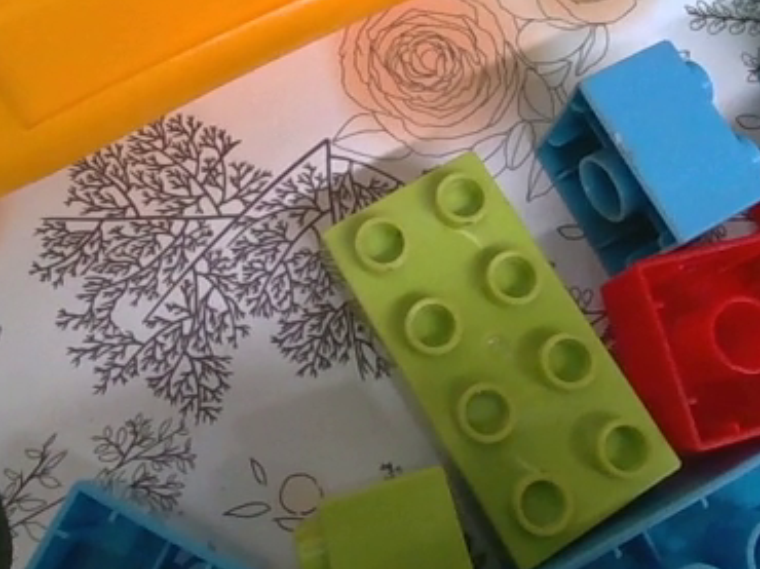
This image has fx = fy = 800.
> TCP to the small blue brick located at column 646, row 163, side/vertical/depth components? Tell me briefly.
Shift 4.2 centimetres right, 2.2 centimetres up and 5.2 centimetres forward.
> From fingertips to the studded lime lego located at column 530, row 407, what's the distance? Tell me briefly.
Close to 4.3 centimetres.
> do i go right to grab the red lego located at column 732, row 346? Write 1 for yes and 0 for no.
1
> Tell me whether the jaws would still fall short of the red lego located at column 732, row 346 once pushed 2 centimetres along their axis. Write 1 for yes and 0 for no.
1
